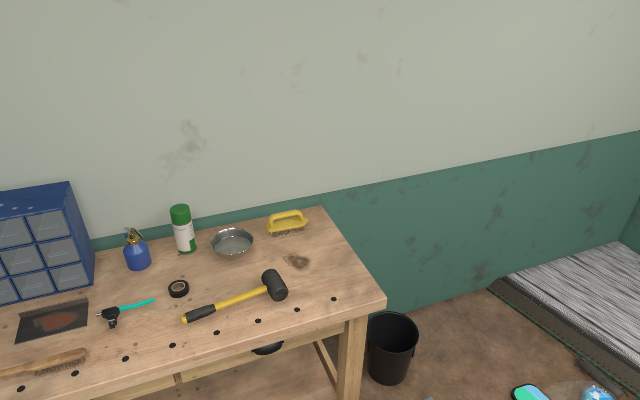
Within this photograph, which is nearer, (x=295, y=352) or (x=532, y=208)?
(x=295, y=352)

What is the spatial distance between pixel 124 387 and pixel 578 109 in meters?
2.203

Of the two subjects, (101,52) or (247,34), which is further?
(247,34)

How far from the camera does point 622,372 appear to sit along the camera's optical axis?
2.053 m

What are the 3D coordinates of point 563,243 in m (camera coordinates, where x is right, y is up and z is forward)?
(1.511, -0.270, 2.643)

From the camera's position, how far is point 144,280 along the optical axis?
4.509 ft

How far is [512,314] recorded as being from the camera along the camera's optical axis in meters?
2.389

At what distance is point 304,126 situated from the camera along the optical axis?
5.088ft

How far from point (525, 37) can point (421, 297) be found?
1.392 m

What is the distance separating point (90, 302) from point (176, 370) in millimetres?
375

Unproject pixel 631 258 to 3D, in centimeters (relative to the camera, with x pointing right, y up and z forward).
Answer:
(199.7, -37.5, 272.9)

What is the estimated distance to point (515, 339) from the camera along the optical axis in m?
2.244

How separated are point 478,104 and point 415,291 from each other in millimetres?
1053

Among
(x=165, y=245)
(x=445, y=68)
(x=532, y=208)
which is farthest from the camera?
(x=532, y=208)

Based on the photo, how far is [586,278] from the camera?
256.7 cm

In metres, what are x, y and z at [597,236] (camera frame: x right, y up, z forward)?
(1.796, -0.236, 2.756)

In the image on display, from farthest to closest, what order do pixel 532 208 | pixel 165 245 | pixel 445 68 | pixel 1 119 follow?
pixel 532 208
pixel 445 68
pixel 165 245
pixel 1 119

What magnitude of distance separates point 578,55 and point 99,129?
6.388ft

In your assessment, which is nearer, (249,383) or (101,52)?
(101,52)

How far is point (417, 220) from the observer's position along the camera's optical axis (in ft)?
6.671

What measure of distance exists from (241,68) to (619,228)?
2.727 m

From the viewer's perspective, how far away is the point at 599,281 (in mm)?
2547

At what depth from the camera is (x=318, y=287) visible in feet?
4.458
